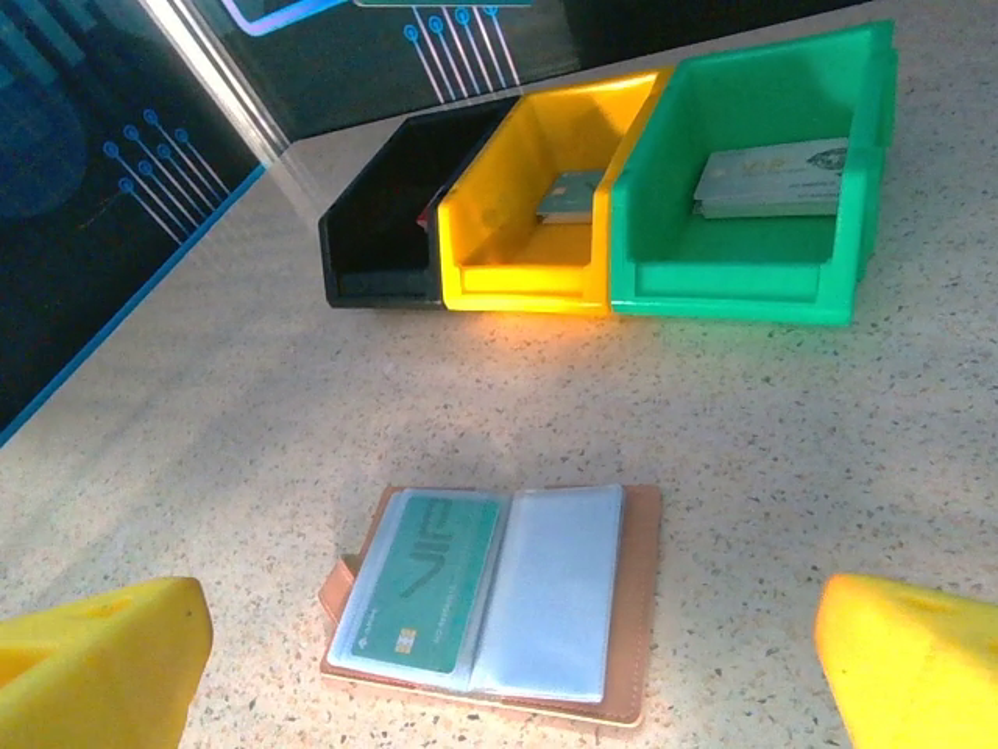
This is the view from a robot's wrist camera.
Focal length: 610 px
**Question:** If you had to nudge the teal card at (417, 615) into the gripper's reach, which direction, left or right, in the camera frame would you nudge it?
**Answer:** Right

**Question:** If the next step is backing off from the teal card at (417, 615), which way, right or left in the camera image, should the gripper head?
**Answer:** Right

